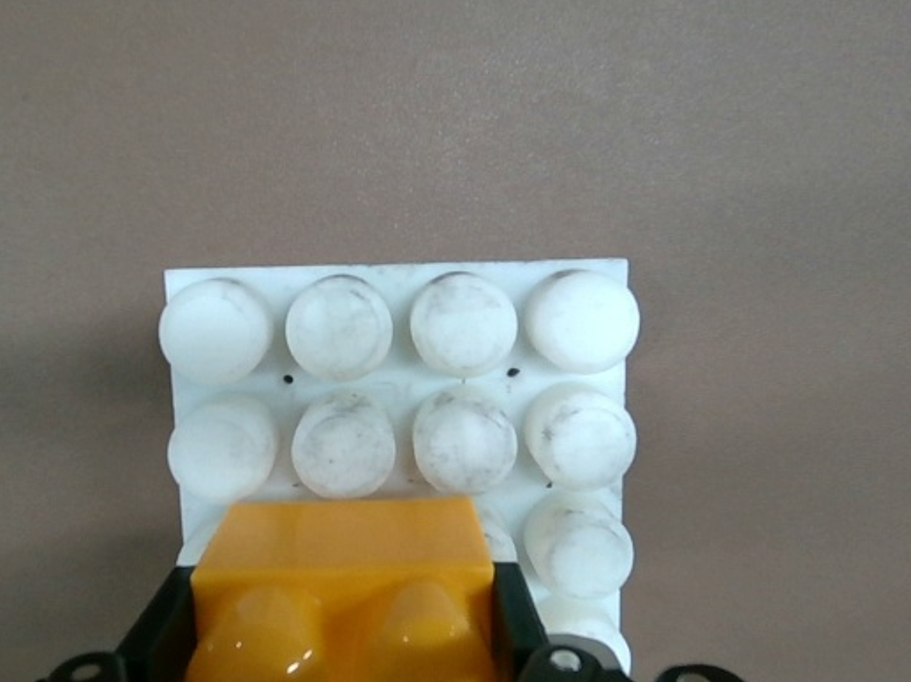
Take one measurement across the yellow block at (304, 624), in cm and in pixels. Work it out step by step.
Real size ≈ 6.0 cm
Opposite edges: (198, 627), (488, 621)
Size in the image = √((488 − 198)² + (627 − 621)²) = 290 px
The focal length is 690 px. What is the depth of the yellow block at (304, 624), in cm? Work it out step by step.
Distance from the camera = focal length × real size / size in the image = 690 × 6.0 / 290 = 14.3 cm
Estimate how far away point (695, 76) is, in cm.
18.7
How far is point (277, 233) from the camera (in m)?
0.191
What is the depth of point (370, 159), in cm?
18.8
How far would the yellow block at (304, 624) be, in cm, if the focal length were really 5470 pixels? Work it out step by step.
Distance from the camera = focal length × real size / size in the image = 5470 × 6.0 / 290 = 113.2 cm
